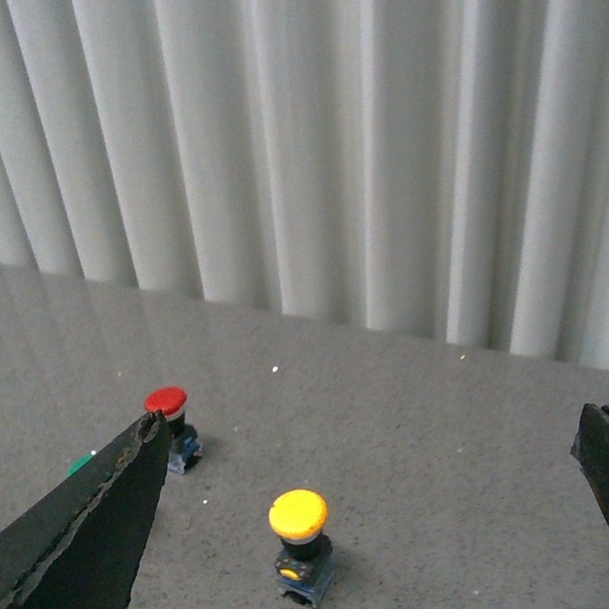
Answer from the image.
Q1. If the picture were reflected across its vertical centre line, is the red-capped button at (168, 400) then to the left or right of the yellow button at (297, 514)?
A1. Right.

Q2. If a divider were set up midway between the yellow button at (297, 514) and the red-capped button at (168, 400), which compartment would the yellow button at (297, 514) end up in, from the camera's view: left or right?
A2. Right.

